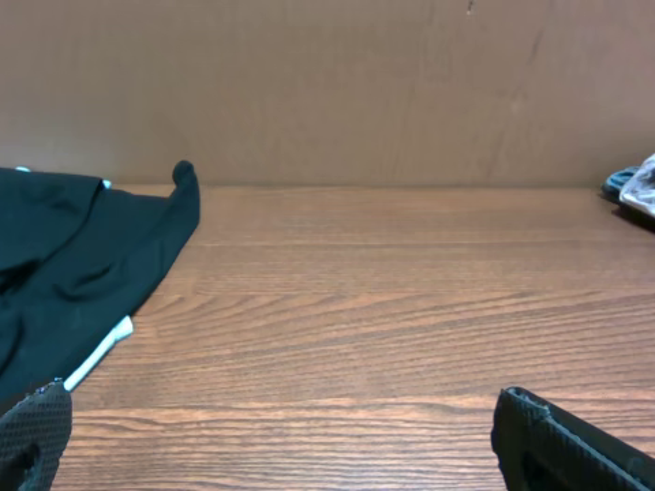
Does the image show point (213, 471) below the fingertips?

Yes.

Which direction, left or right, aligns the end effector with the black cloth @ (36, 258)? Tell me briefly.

The black cloth @ (36, 258) lies to the gripper's left.

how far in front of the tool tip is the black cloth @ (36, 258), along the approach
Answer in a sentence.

The approach-axis offset between the TCP and the black cloth @ (36, 258) is 27.9 centimeters.

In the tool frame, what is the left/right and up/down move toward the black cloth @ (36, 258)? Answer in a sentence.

It's 22.3 centimeters to the left and 11.1 centimeters down in the gripper's frame.

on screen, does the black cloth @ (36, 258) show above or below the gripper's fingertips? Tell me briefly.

In the photo, the black cloth @ (36, 258) is above the gripper's fingertips.

